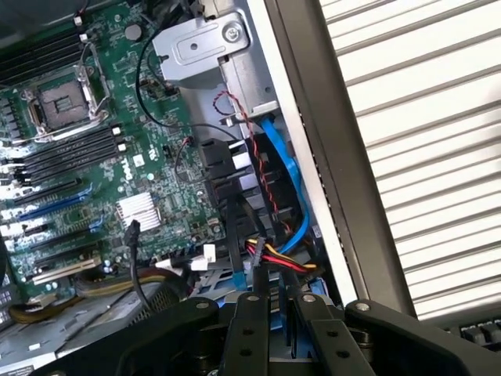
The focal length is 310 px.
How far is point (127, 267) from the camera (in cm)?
38.2
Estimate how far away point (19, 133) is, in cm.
37.8
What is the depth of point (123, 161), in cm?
37.7
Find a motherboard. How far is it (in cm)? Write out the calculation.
Position in the image: (88, 166)
Edge pixels: (52, 29), (122, 266)
Apparent size = sqrt((122 - 52)**2 + (266 - 29)**2) = 247 px
Physical size ~ 30.2 cm
Depth = focal length * physical size / apparent size = 310 * 30.2 / 247 = 37.9 cm
